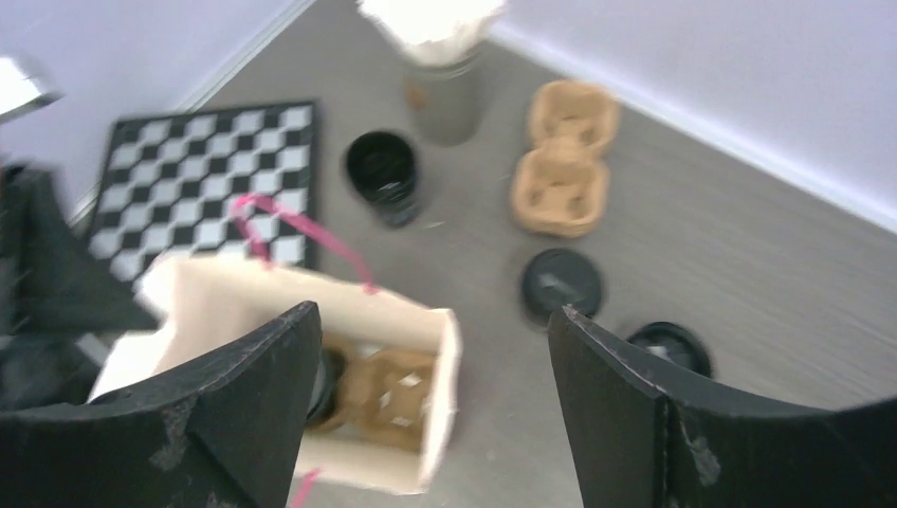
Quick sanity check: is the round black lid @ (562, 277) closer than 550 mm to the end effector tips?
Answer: Yep.
